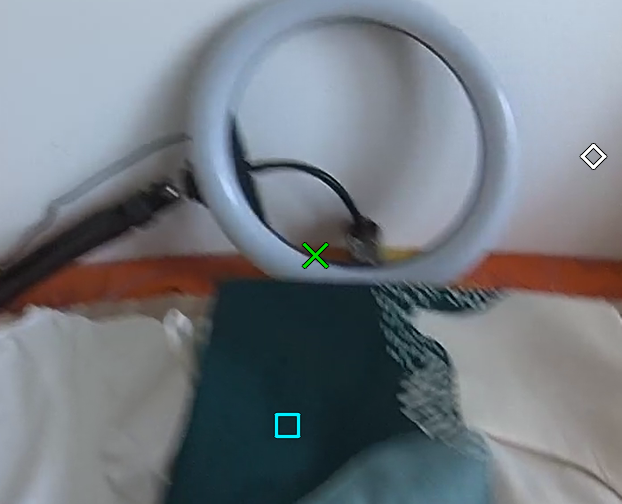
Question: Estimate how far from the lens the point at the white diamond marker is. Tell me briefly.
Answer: Around 18.4 inches.

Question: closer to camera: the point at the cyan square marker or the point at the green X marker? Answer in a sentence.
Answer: It looks like the point at the cyan square marker is nearer.

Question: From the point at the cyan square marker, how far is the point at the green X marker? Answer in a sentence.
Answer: They're about 9.1 inches apart.

